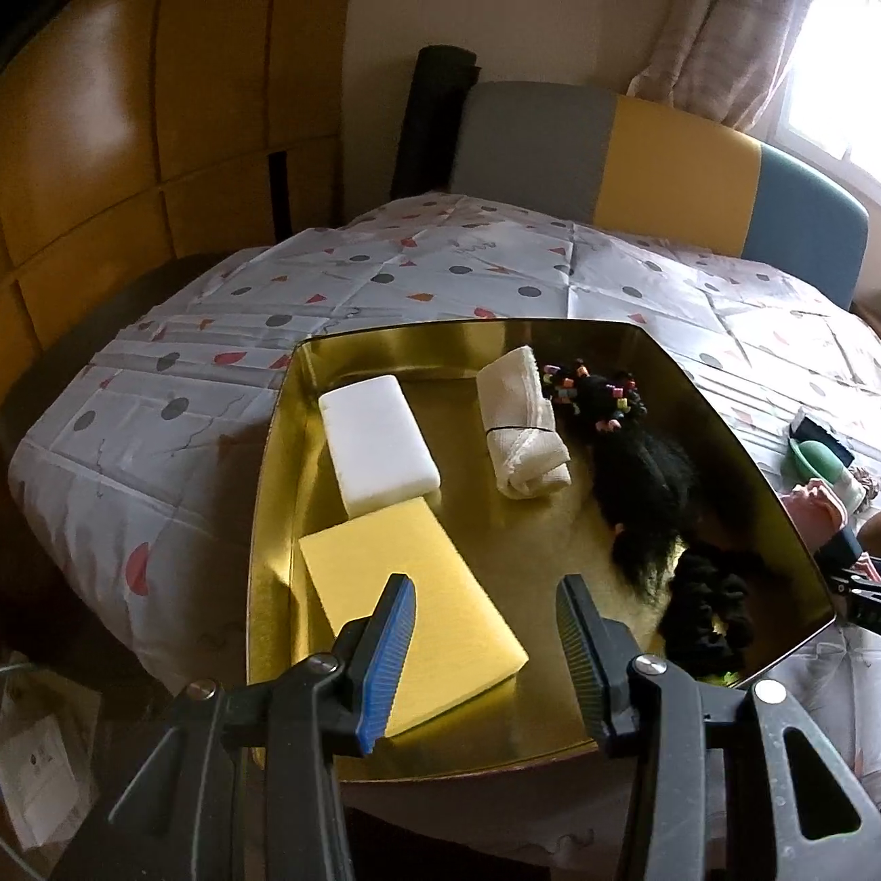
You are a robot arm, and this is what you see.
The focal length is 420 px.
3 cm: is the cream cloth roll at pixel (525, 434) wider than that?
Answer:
yes
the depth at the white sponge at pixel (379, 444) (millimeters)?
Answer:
Somewhere near 245 mm.
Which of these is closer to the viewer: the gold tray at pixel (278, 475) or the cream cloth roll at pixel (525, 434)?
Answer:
It looks like the gold tray is nearer.
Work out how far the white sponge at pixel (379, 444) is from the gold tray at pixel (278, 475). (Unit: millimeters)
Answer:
They're about 64 mm apart.
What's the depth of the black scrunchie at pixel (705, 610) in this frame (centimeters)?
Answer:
Around 18.7 cm.
